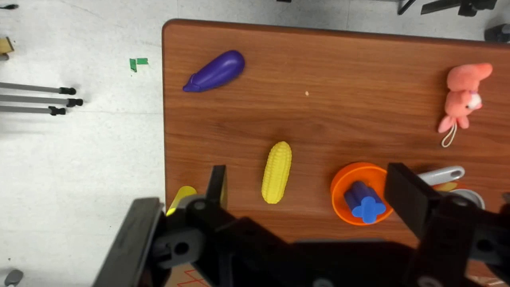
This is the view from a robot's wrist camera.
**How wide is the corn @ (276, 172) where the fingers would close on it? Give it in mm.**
Width-wise, the corn @ (276, 172) comes in at 34 mm.

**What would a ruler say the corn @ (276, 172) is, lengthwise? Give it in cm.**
Measured end to end, the corn @ (276, 172) is approximately 8.9 cm.

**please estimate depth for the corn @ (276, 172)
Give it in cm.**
The z-distance from the camera to the corn @ (276, 172) is 39.0 cm.

